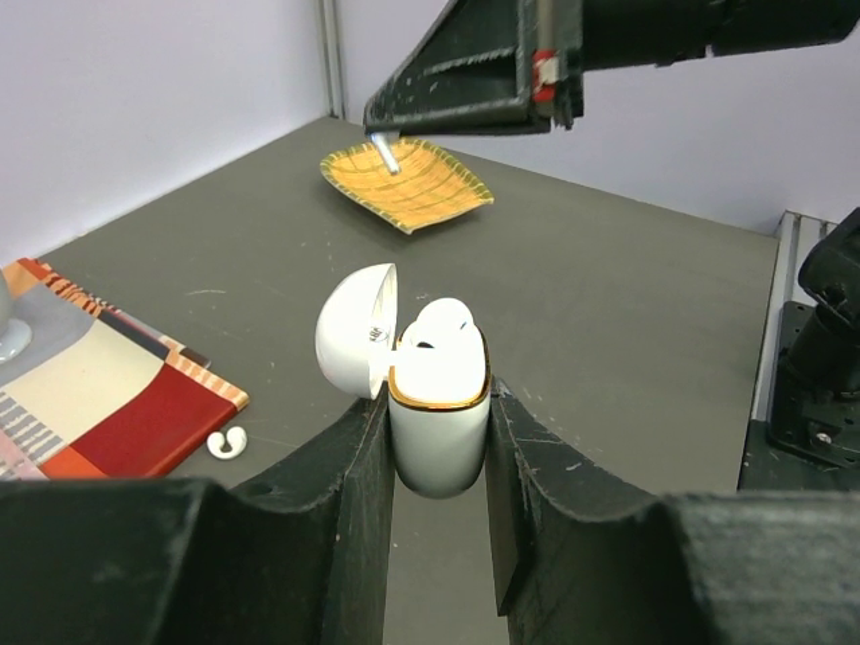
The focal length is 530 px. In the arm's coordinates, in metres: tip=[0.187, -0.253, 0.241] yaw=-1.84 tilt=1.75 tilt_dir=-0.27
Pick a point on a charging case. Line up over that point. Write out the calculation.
Charging case: at (434, 368)
Going straight down, the gripper lands at: (440, 390)
Error right in the picture ≈ -0.001 m
Error up in the picture ≈ -0.023 m, ignoring height (the point only appears above the landing spot because of the viewpoint)
Picture right, in the arm's axes = (cos(yaw), sin(yaw)) = (cos(-1.84), sin(-1.84)) = (-0.266, -0.964)
Picture up, in the arm's axes = (-sin(yaw), cos(yaw)) = (0.964, -0.266)
Move = error right × picture right + error up × picture up = -0.001 × (-0.266, -0.964) + (-0.023) × (0.964, -0.266) = (-0.022, 0.007) m
Target = tip + move = (0.187, -0.253) + (-0.022, 0.007) = (0.165, -0.246) m
Length of the move = √((-0.022)² + 0.007²) = 0.023 m
Lined up to begin with (within 0.02 m)? 0.023 ≥ 0.02, so no
